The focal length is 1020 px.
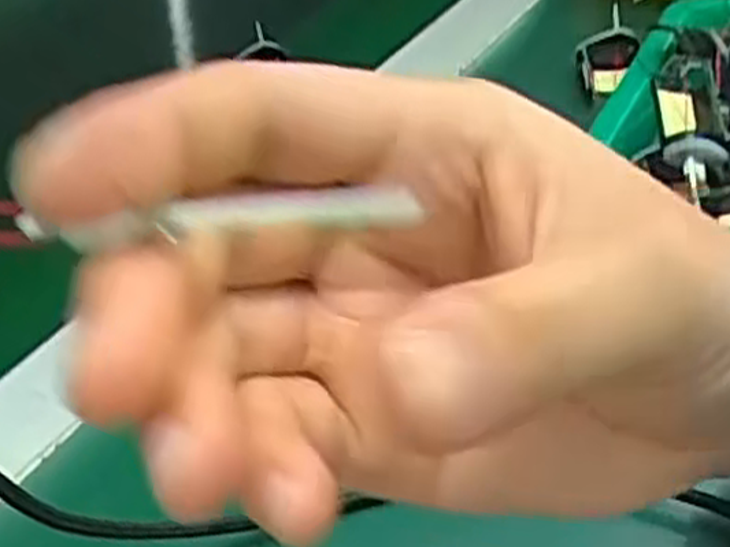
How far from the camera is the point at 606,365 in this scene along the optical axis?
0.475ft

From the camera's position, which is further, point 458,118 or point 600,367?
point 458,118

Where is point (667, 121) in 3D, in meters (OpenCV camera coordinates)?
(0.153, -0.077, 0.523)

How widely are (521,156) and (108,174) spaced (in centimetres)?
6.9

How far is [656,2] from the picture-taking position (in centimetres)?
70.5

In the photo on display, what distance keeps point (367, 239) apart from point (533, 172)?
0.029 metres

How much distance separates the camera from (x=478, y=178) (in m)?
0.166

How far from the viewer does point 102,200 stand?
0.417ft

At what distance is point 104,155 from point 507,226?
0.069 m

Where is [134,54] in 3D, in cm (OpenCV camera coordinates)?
(-28.3, -27.0, 124.2)

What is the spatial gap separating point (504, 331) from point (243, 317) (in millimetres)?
46

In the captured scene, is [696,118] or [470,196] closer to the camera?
[470,196]

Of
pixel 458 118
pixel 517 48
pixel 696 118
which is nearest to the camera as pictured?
pixel 458 118

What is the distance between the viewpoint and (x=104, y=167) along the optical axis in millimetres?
128

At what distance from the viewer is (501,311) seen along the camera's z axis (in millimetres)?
133

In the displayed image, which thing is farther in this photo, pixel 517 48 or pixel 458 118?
pixel 517 48

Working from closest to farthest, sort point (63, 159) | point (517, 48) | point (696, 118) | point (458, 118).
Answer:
point (63, 159)
point (458, 118)
point (696, 118)
point (517, 48)

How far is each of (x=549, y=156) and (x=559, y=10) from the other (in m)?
0.436

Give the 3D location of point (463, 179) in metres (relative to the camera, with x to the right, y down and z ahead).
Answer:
(0.016, -0.015, 0.166)

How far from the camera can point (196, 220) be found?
13.3 cm

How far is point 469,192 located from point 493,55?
0.474m

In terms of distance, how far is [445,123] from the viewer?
16.3 centimetres

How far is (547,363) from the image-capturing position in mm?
133
